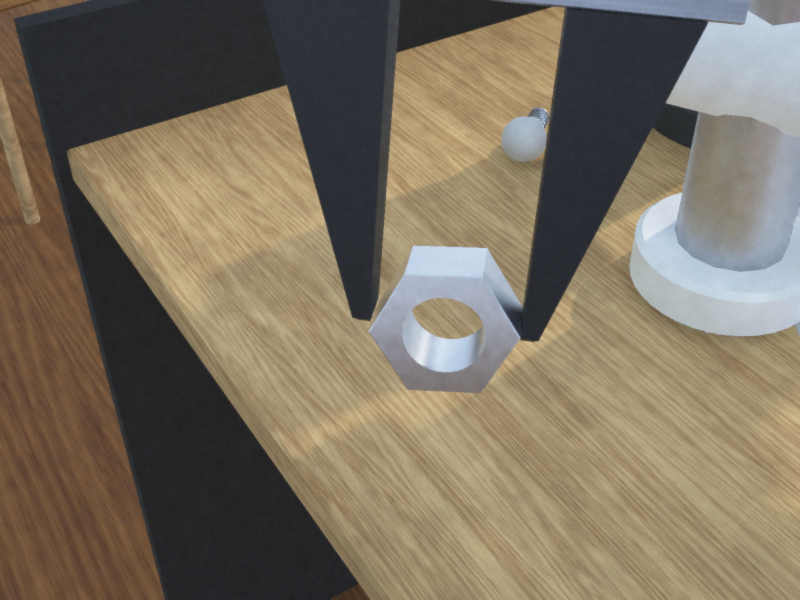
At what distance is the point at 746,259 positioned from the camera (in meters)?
0.630

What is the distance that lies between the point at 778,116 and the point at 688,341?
15.2cm

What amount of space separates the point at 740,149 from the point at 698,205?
0.051m

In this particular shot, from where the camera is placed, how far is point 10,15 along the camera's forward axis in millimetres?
2785

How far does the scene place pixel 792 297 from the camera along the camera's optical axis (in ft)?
2.050

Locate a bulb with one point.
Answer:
(526, 136)

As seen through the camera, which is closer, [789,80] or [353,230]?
[353,230]

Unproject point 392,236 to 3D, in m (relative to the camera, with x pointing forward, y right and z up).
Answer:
(0.726, -0.005, 0.044)

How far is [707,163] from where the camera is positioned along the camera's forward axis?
23.97 inches

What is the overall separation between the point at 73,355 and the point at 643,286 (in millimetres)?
1306

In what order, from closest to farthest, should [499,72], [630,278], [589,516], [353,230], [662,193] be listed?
[353,230] < [589,516] < [630,278] < [662,193] < [499,72]

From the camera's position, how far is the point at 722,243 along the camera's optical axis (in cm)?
62.7

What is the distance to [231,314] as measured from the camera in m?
0.662

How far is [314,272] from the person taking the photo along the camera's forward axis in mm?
695

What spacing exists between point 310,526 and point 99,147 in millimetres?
615

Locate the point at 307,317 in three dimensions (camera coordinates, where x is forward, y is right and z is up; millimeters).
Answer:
(660, -59, -11)

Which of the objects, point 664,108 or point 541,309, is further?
point 664,108

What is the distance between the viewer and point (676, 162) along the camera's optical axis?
797 millimetres
